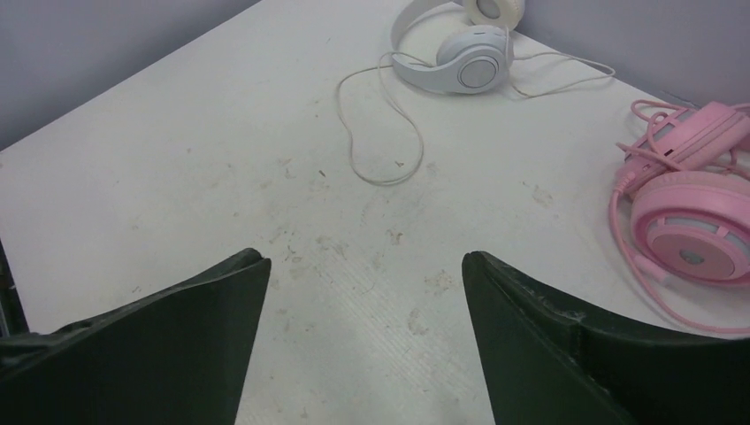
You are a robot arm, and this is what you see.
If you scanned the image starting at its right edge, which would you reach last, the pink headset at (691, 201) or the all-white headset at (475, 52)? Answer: The all-white headset.
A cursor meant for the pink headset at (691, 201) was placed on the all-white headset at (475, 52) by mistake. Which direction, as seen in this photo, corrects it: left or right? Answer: Right.
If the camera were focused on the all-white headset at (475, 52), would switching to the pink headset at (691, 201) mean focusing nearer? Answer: Yes.
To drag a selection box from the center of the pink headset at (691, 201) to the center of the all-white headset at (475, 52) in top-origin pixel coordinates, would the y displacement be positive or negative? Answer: Negative.
